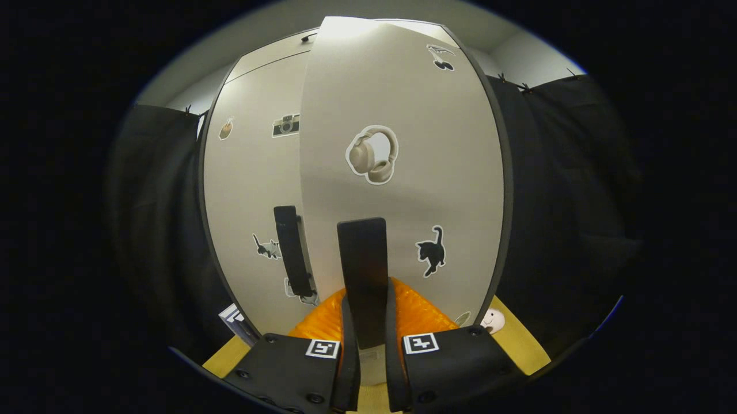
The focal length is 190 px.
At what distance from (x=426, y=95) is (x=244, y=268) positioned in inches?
10.72

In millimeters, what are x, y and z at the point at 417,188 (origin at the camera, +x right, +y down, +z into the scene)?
(37, -20, 138)

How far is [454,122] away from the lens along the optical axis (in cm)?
13.4

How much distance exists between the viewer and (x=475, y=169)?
14.2 centimetres

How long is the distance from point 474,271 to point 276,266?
0.20m

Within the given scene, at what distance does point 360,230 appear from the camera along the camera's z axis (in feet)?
0.36

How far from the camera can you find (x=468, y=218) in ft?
0.49

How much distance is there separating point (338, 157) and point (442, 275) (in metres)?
0.14

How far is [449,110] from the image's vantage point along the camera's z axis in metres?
0.13

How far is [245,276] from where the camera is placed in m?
0.17

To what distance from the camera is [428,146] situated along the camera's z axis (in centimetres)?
13.4

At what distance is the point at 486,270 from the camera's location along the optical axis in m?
0.16

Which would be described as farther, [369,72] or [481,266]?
[481,266]

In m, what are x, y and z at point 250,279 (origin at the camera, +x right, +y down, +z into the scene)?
(-0.136, 0.088, 0.166)

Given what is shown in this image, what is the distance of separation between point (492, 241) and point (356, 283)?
0.14 m

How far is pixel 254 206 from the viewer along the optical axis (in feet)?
0.50

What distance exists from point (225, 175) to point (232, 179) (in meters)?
0.01

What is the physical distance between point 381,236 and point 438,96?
5.82 inches

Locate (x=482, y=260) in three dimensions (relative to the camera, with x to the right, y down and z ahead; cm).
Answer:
(11.5, 5.6, 15.6)

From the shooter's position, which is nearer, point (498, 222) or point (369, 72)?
point (369, 72)
